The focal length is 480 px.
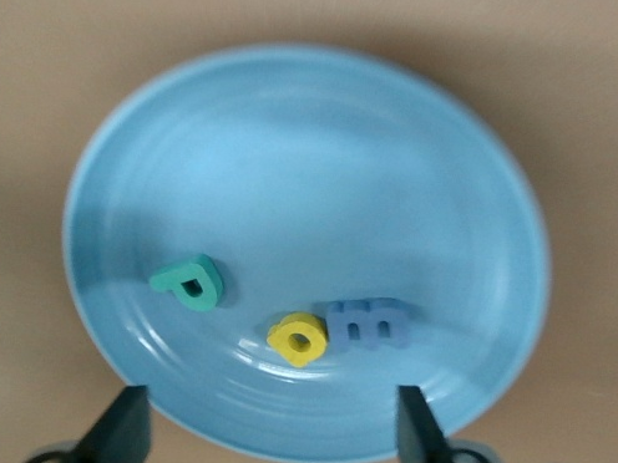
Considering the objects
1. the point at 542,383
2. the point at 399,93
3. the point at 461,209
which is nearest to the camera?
the point at 399,93

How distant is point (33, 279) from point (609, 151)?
0.269 metres

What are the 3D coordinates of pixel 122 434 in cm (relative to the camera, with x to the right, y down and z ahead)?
(-5.1, 5.5, 13.1)

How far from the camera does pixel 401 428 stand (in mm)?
145

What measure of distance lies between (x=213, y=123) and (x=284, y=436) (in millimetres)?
158

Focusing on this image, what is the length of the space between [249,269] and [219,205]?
33 mm

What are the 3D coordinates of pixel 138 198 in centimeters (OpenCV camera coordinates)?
(-7.2, -1.4, 20.3)

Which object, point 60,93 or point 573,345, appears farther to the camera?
point 573,345

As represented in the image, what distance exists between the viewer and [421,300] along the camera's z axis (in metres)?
0.215

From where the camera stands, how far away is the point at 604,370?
228 mm

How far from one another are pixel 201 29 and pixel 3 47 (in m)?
0.085

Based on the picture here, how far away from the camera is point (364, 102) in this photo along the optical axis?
6.83 inches

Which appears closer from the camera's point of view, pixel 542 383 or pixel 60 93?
pixel 60 93

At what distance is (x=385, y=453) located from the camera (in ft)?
0.758

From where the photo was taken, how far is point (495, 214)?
0.183 meters

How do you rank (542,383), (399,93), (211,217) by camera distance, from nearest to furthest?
(399,93) < (211,217) < (542,383)

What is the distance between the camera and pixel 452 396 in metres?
0.220

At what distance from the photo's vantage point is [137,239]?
0.699 feet

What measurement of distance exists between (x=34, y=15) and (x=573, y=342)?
0.271 meters

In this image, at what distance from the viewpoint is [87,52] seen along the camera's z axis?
19.0 cm

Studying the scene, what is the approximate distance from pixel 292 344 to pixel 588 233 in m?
0.137

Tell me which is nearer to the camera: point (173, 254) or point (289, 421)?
point (173, 254)

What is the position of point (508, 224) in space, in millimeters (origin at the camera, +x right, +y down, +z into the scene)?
(75, -3, 181)
